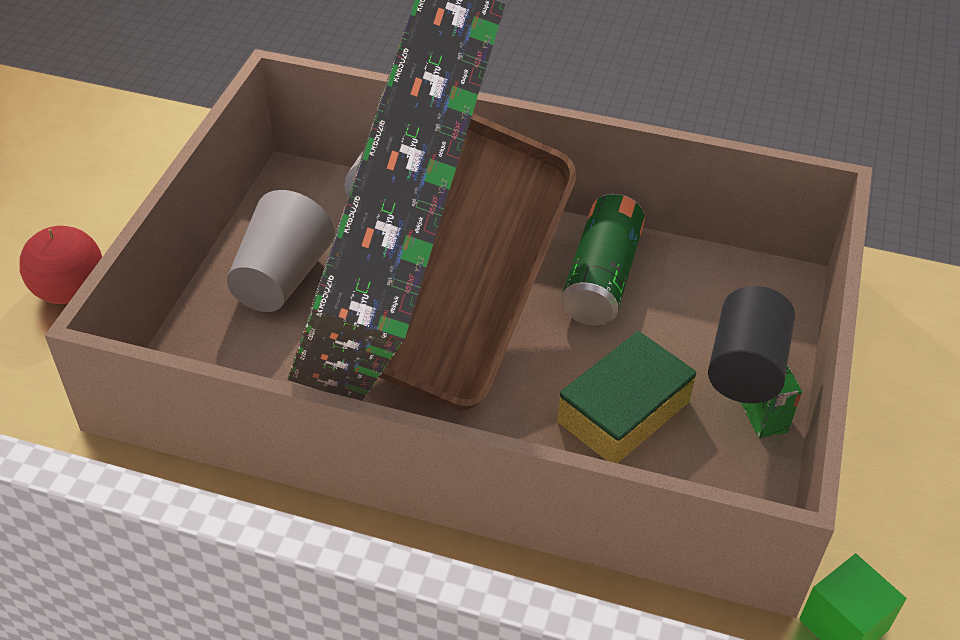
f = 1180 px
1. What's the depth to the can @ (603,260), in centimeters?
approx. 107.1 centimetres
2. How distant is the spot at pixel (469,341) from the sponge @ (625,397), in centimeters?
approx. 14.6 centimetres
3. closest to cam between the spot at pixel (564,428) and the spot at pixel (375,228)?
the spot at pixel (375,228)
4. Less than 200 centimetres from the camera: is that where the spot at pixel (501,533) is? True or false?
true
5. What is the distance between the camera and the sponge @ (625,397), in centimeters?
approx. 97.9 centimetres
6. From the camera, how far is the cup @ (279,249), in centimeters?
approx. 105.3 centimetres
